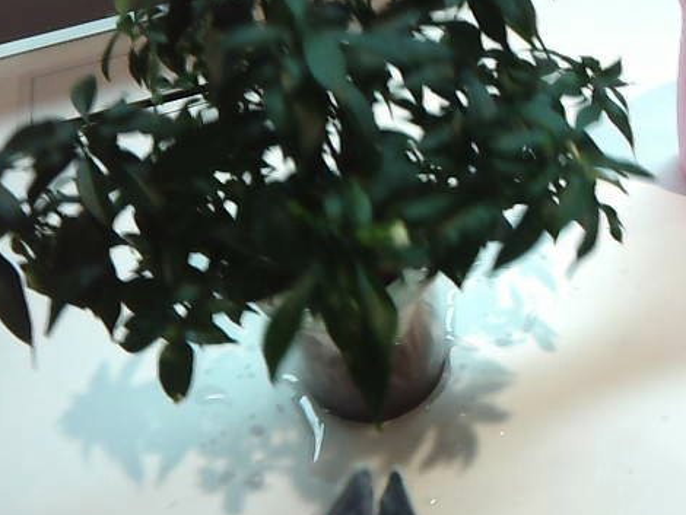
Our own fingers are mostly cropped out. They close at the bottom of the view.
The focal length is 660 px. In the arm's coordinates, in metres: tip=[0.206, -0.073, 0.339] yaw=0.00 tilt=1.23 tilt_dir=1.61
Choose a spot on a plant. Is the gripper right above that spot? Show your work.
Plant: at (361, 98)
Going straight down, the gripper lands: below the image
Offset right in the image: about -0.015 m
Offset up in the image: about 0.108 m
Image right, in the arm's axes = (cos(yaw), sin(yaw)) = (cos(0.00), sin(0.00)) = (1.000, 0.000)
Image up, in the arm's axes = (-sin(yaw), cos(yaw)) = (0.000, 1.000)
Move = offset right * image right + offset up * image up = -0.015 * (1.000, 0.000) + 0.108 * (0.000, 1.000) = (-0.015, 0.108) m
Goal = tip + move = (0.206, -0.073) + (-0.015, 0.108) = (0.191, 0.035) m
Distance to move = sqrt((-0.015)^2 + 0.108^2) = 0.109 m
Lined up (within 0.02 m)? 0.109 >= 0.02, so no
